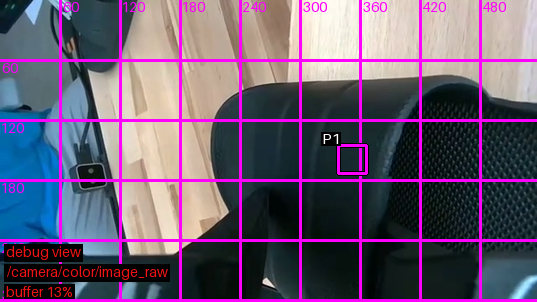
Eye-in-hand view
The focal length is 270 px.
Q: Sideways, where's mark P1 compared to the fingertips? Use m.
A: 0.013 to the right
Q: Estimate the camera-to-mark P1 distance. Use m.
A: 0.079
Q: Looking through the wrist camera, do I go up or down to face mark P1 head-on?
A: up
